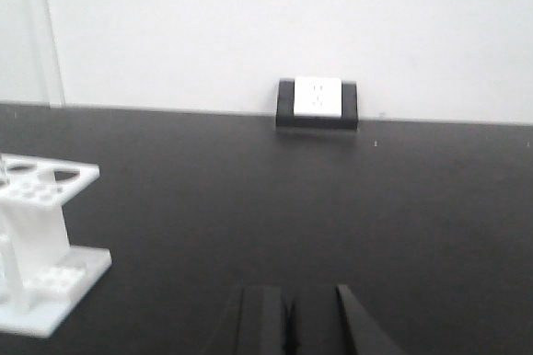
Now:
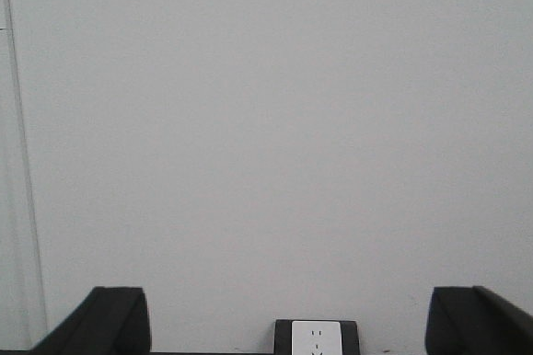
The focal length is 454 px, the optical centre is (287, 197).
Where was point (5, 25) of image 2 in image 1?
out of view
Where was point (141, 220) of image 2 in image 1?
out of view
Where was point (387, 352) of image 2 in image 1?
[382, 114]
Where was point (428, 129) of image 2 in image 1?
out of view
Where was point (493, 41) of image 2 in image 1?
out of view
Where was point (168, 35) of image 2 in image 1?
out of view
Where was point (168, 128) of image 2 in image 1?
out of view
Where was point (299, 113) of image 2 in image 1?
out of view
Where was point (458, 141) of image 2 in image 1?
out of view
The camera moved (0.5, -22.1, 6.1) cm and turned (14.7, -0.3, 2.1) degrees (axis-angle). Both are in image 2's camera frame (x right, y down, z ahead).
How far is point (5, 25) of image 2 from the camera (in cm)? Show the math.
In image 1: out of view, so can't triangulate
Depth ≈ 73.9 cm
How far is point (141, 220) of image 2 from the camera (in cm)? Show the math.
In image 1: out of view, so can't triangulate
Depth ≈ 80.0 cm
